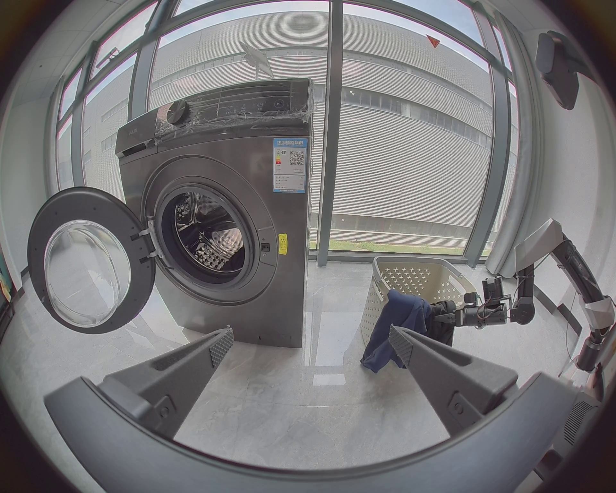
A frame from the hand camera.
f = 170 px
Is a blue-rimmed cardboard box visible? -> No
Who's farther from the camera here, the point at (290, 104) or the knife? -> No knife in view
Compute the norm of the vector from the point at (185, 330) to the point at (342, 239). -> Approx. 1.142 m
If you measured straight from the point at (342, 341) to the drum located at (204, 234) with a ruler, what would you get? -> Approx. 0.788 m
